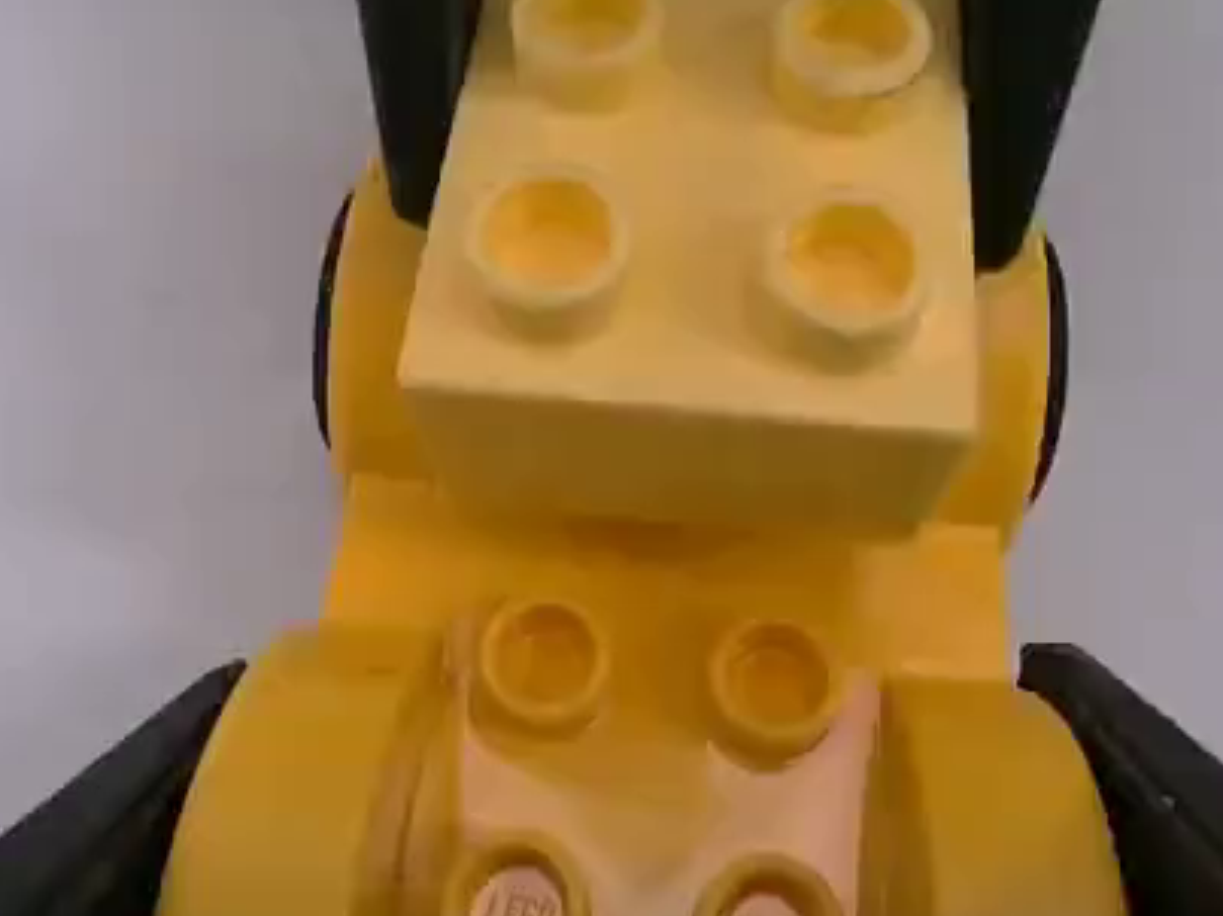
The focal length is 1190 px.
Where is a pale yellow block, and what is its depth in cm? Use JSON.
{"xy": [687, 374], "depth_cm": 7.0}
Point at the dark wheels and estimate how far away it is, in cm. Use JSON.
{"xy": [1057, 377], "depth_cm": 10.1}
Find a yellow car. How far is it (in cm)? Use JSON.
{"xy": [666, 577], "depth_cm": 9.1}
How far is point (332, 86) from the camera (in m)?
0.14
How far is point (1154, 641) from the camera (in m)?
0.11
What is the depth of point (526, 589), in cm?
9.2
